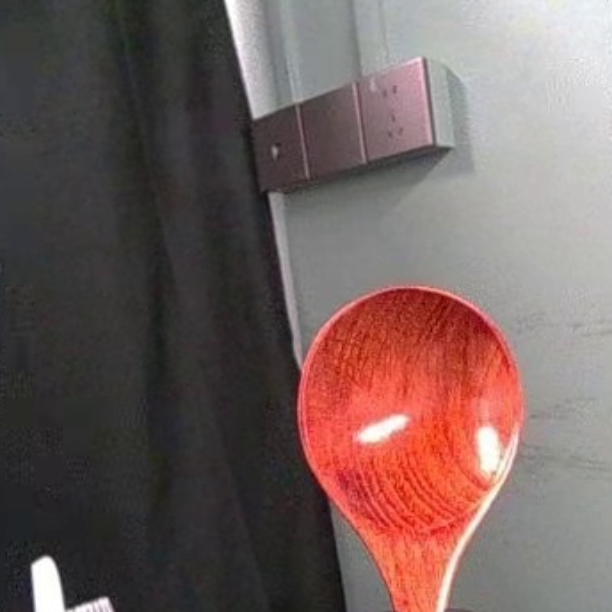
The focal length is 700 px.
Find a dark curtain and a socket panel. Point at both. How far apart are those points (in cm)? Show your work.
Dark curtain: pixel (22, 299), depth ≈ 76.5 cm
Socket panel: pixel (349, 127), depth ≈ 74.8 cm
Gap in the image plane ≈ 40.4 cm
Depth gap = 76.5 - 74.8 = 1.7 cm
Total distance = √(gap in the image plane² + depth gap²) = √(40.4² + 1.7²) = 40.4 cm
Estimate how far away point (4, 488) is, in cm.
76.6
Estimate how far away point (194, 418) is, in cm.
88.0
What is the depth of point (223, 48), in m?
0.831
